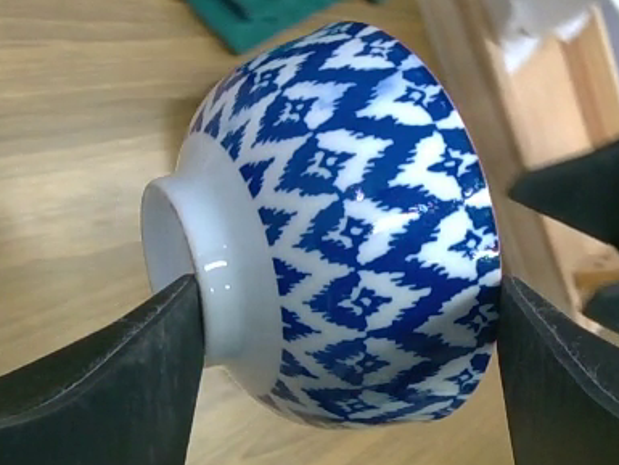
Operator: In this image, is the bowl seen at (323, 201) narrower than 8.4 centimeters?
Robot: Yes
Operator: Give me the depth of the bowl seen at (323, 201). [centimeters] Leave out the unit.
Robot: 12.6
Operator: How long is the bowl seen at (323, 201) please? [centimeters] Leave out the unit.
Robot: 9.2
